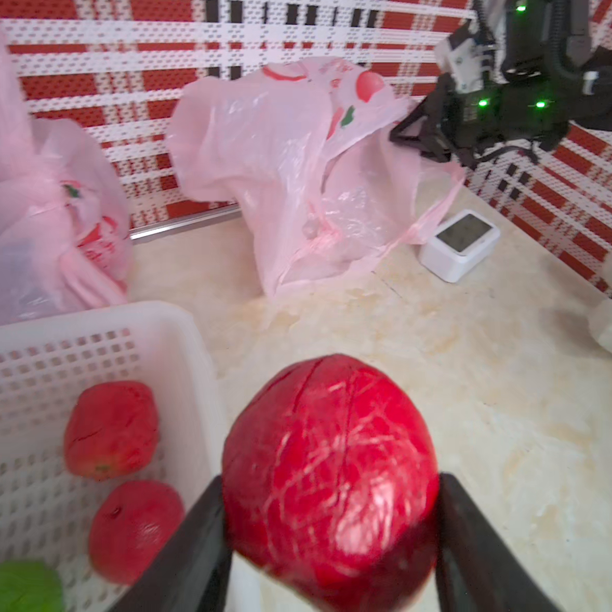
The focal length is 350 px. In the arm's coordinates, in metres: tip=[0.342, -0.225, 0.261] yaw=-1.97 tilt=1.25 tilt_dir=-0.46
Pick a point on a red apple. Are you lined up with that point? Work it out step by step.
Red apple: at (324, 431)
Where the gripper would land, going straight down: (329, 494)
Gap right in the picture ≈ -0.007 m
Gap up in the picture ≈ 0.003 m
Picture right, in the arm's axes = (cos(yaw), sin(yaw)) = (cos(-1.97), sin(-1.97)) = (-0.389, -0.921)
Picture up, in the arm's axes = (-sin(yaw), cos(yaw)) = (0.921, -0.389)
Move = gap right × picture right + gap up × picture up = -0.007 × (-0.389, -0.921) + 0.003 × (0.921, -0.389) = (0.005, 0.005) m
New position = tip + move = (0.342, -0.225) + (0.005, 0.005) = (0.347, -0.220) m
Length of the move = √(0.005² + 0.005²) = 0.007 m
Lined up (within 0.02 m)? 0.007 < 0.02, so yes
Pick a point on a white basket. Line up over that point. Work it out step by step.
White basket: at (15, 335)
Where the gripper would land, going straight down: (329, 494)
Gap right in the picture ≈ -0.212 m
Gap up in the picture ≈ 0.133 m
Picture right, in the arm's axes = (cos(yaw), sin(yaw)) = (cos(-1.97), sin(-1.97)) = (-0.389, -0.921)
Picture up, in the arm's axes = (-sin(yaw), cos(yaw)) = (0.921, -0.389)
Move = gap right × picture right + gap up × picture up = -0.212 × (-0.389, -0.921) + 0.133 × (0.921, -0.389) = (0.205, 0.144) m
New position = tip + move = (0.342, -0.225) + (0.205, 0.144) = (0.547, -0.081) m
Length of the move = √(0.205² + 0.144²) = 0.251 m
Lined up before the move (within 0.02 m)? 0.251 ≥ 0.02, so no
